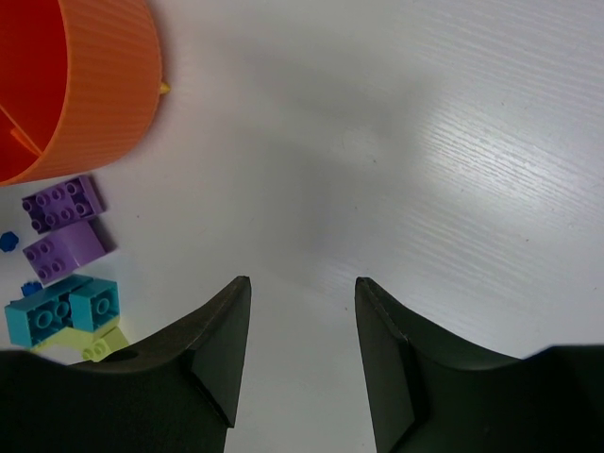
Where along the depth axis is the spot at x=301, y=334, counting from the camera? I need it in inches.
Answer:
11.3in.
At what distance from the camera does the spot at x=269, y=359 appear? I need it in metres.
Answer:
0.300m.
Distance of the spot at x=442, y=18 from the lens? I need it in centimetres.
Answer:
20.8cm.
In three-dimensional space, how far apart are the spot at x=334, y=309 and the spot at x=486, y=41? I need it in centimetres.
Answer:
19.5cm.
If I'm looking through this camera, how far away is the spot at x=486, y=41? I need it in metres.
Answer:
0.206m.
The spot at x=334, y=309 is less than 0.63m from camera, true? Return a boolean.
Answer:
True
